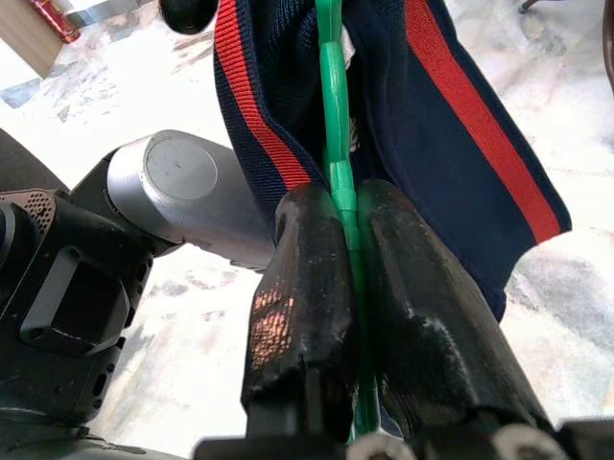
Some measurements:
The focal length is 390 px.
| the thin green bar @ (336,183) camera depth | 0.092 m |
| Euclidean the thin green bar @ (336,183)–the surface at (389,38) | 0.042 m |
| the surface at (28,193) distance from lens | 0.216 m |
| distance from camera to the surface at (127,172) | 0.252 m |
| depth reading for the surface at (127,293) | 0.236 m |
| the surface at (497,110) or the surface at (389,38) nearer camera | the surface at (389,38) |
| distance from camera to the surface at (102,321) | 0.208 m |
